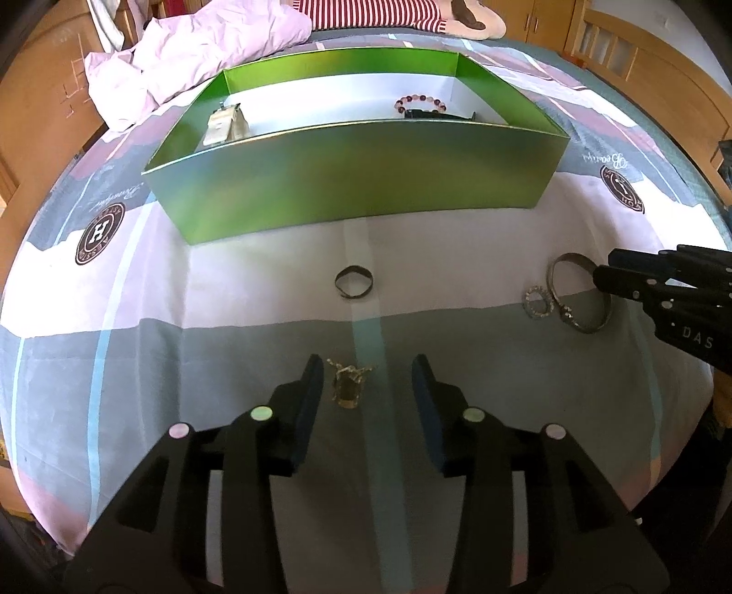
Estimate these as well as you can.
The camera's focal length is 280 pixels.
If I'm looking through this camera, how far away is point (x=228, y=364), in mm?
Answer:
It's roughly 135 mm from the lens.
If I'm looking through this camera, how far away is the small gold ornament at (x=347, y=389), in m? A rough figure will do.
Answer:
I'd estimate 0.13 m.
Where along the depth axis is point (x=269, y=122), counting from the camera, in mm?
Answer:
It's about 257 mm away.
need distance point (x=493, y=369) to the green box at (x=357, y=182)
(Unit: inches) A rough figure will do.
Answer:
5 in or so.
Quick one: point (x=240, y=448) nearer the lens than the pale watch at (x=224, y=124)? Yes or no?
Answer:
Yes
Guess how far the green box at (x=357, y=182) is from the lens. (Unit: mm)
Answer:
The depth is 156 mm.
